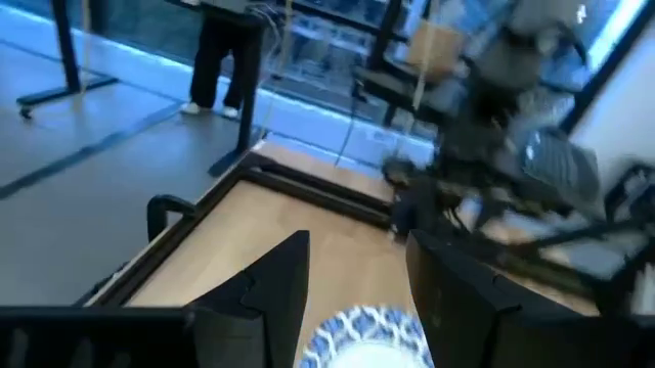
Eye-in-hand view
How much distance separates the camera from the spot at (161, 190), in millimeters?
1758 mm.
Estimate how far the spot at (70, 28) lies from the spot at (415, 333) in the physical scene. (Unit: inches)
112.7 in.
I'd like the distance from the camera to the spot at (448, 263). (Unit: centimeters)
7.9 cm.
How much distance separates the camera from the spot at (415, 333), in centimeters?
36.8 cm.
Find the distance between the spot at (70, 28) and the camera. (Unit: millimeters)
2191 mm.
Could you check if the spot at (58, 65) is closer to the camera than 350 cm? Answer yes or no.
Yes.
